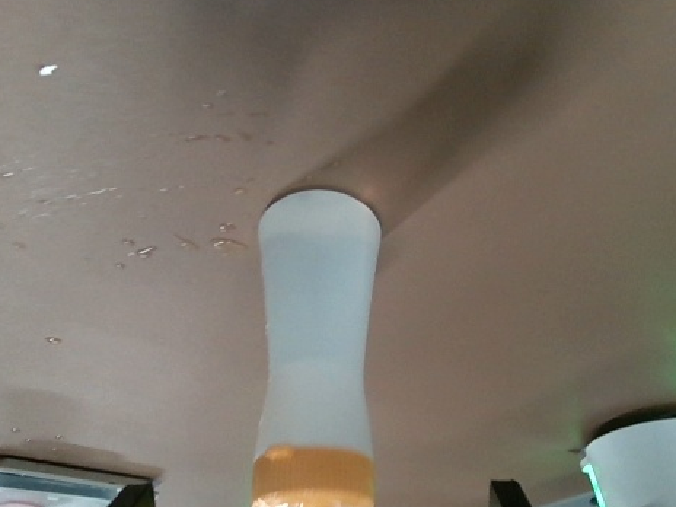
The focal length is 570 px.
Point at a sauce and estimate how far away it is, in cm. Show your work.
Pixel: (313, 399)
Opposite edges: (264, 404), (366, 406)
Apparent size = √((366 - 264)² + (406 - 404)²) = 102 px
True size ≈ 4.6 cm
Distance from the camera = focal length · true size / apparent size = 570 · 4.6 / 102 = 25.7 cm
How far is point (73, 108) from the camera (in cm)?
26.0
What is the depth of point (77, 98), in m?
0.255
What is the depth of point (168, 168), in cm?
29.2
